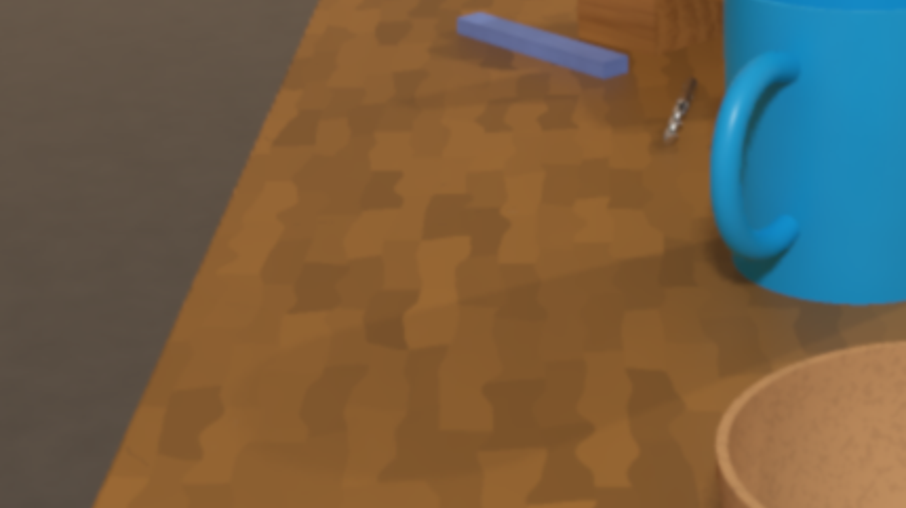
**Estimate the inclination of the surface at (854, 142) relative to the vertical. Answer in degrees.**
3

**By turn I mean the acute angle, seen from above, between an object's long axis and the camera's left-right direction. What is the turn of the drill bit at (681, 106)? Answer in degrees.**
77

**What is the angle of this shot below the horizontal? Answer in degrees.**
22

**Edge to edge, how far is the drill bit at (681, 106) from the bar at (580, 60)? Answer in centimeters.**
3.8

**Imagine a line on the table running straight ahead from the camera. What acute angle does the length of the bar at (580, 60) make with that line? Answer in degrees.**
37

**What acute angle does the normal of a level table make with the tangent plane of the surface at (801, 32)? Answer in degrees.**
1

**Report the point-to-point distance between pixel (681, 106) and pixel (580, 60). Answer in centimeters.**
8.5

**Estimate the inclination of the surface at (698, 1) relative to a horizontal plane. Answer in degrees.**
90

